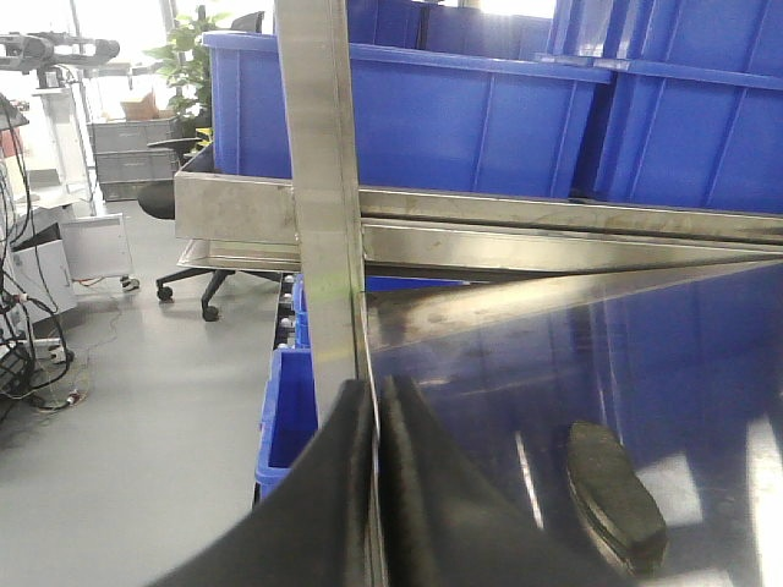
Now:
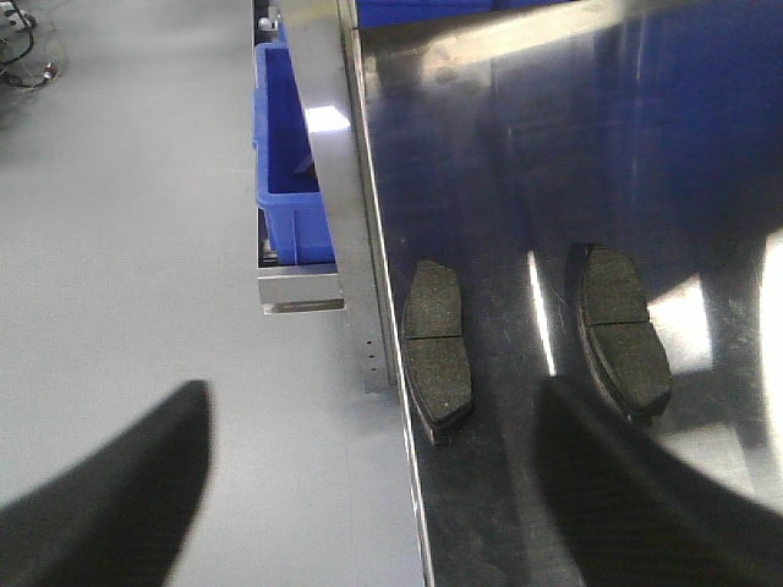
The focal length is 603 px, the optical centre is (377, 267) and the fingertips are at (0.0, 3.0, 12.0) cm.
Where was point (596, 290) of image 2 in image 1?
[579, 451]
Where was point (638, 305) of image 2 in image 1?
[620, 462]
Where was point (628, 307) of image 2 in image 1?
[611, 464]
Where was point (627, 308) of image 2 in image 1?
[610, 465]
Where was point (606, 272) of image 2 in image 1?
[586, 438]
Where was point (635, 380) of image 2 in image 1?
[626, 521]
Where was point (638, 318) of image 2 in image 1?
[622, 472]
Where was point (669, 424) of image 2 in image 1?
[669, 567]
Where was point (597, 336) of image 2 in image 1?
[584, 487]
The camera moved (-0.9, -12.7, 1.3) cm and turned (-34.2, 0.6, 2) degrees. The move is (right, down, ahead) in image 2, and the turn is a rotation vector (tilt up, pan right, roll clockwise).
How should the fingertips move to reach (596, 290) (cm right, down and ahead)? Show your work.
In image 1: (579, 451)
Lens distortion: small
Corrected for the turn = (579, 451) rotated by (34.2, -0.6, -2) degrees = (573, 73)
Disparity in y = 73 - 290 = -217 px
Pixels from centre = 73 - 267 = -194 px
Depth = (focal length * move down - pixels from centre * move ahead) / disparity = (603 * (-12.7) - (-194) * 1.3) / (-217) = (-7658.1 - (-252.2)) / (-217) = -7405.9 / (-217) = 34.1 cm
Right of the camera = (x - centre x) * depth / focal length = (596 - 377) * 34.1 / 603 = 12.4 cm
Down from the camera = (y - centre y) * depth / focal length = (290 - 267) * 34.1 / 603 = 1.3 cm
Offset = (right, down, depth) - fingertips = (12.4, 1.3, 34.1) - (0.0, 3.0, 12.0) = (12.4, -1.7, 22.1) cm
Between the fingers? no
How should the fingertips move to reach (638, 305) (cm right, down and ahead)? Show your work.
In image 1: (620, 462)
Lens distortion: small
Corrected for the turn = (620, 462) rotated by (34.2, -0.6, -2) degrees = (612, 82)
Disparity in y = 82 - 305 = -223 px
Pixels from centre = 82 - 267 = -185 px
Depth = (focal length * move down - pixels from centre * move ahead) / disparity = (603 * (-12.7) - (-185) * 1.3) / (-223) = (-7658.1 - (-240.5)) / (-223) = -7417.6 / (-223) = 33.3 cm
Right of the camera = (x - centre x) * depth / focal length = (638 - 377) * 33.3 / 603 = 14.4 cm
Down from the camera = (y - centre y) * depth / focal length = (305 - 267) * 33.3 / 603 = 2.1 cm
Offset = (right, down, depth) - fingertips = (14.4, 2.1, 33.3) - (0.0, 3.0, 12.0) = (14.4, -0.9, 21.3) cm
Between the fingers? no
